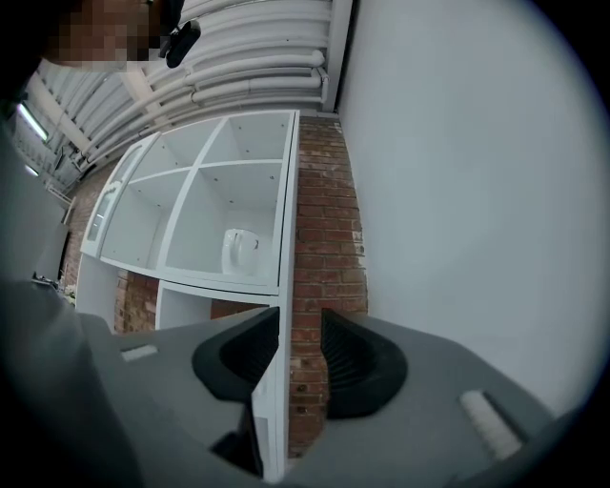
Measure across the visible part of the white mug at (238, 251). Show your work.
Real size ~ 7.2 cm
Endpoints: (222, 251), (257, 253)
Size in the image = sqrt((257 - 222)**2 + (253 - 251)**2) = 35 px
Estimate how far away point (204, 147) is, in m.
0.390
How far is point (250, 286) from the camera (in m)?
0.250
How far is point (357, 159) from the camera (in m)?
0.693
